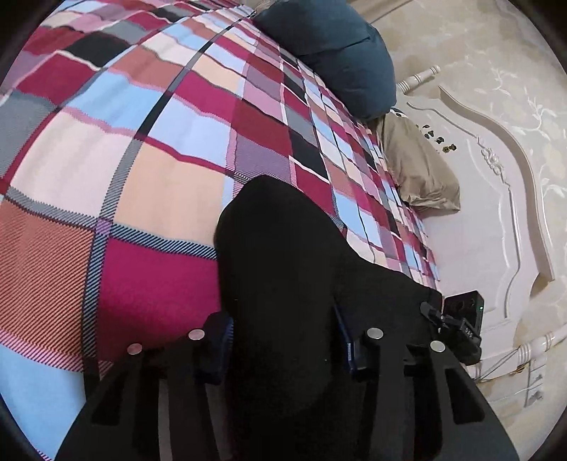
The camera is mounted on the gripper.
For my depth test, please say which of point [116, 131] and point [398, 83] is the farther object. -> point [398, 83]
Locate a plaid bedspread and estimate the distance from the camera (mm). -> [124, 177], 85 millimeters
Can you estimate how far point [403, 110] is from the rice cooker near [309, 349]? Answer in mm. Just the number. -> not found
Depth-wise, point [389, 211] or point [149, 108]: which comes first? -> point [149, 108]
